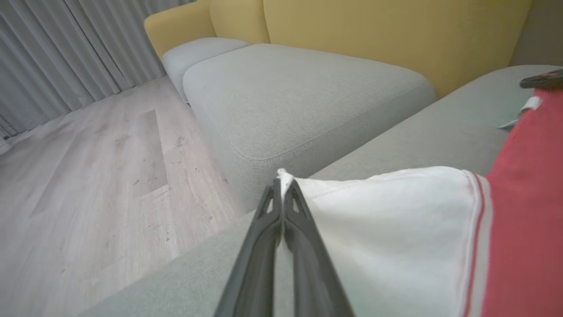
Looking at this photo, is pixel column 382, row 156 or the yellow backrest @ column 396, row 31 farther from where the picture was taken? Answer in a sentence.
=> Out of pixel column 382, row 156 and the yellow backrest @ column 396, row 31, the one further from the camera is the yellow backrest @ column 396, row 31.
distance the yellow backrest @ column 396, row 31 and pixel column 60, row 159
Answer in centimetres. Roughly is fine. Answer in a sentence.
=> The yellow backrest @ column 396, row 31 and pixel column 60, row 159 sit about 215 centimetres from each other.
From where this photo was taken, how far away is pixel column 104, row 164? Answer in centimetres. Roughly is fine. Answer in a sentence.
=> The z-distance from the camera to pixel column 104, row 164 is 127 centimetres.
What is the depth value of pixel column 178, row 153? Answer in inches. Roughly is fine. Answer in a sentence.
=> Relative to the camera, pixel column 178, row 153 sits at a depth of 46 inches.
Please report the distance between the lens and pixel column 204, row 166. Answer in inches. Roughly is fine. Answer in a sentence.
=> In this image, the depth of pixel column 204, row 166 is roughly 41 inches.
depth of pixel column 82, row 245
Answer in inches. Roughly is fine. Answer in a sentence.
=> From the lens, pixel column 82, row 245 is about 31 inches away.
